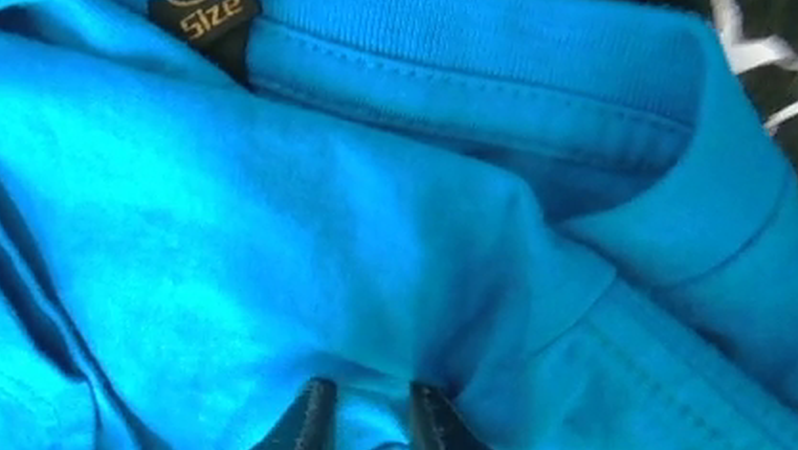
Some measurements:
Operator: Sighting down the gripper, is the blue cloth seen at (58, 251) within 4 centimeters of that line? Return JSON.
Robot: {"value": false}
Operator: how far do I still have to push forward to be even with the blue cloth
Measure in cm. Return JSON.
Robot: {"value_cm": 1.2}
